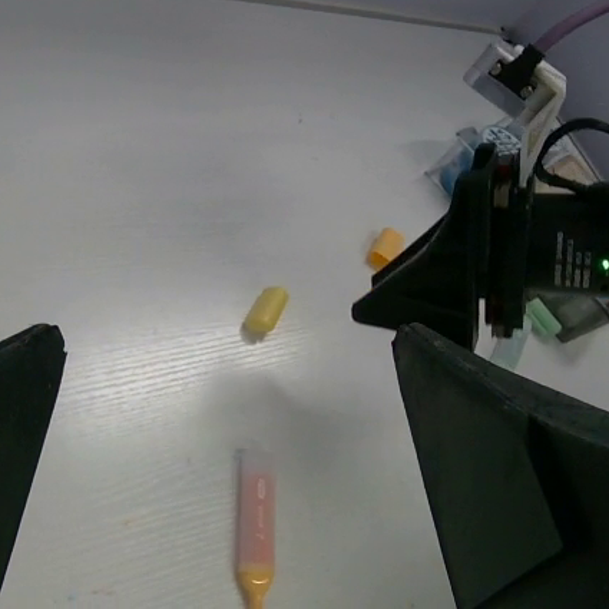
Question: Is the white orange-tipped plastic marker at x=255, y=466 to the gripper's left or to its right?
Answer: From what I can see, right.

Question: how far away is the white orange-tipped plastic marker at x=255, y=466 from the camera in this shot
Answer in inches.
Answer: The depth is 15.5 in.

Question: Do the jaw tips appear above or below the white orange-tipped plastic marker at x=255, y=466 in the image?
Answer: The jaw tips appear above the white orange-tipped plastic marker at x=255, y=466 in the image.

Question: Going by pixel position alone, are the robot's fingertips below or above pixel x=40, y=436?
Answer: In the picture, the robot's fingertips are above pixel x=40, y=436.

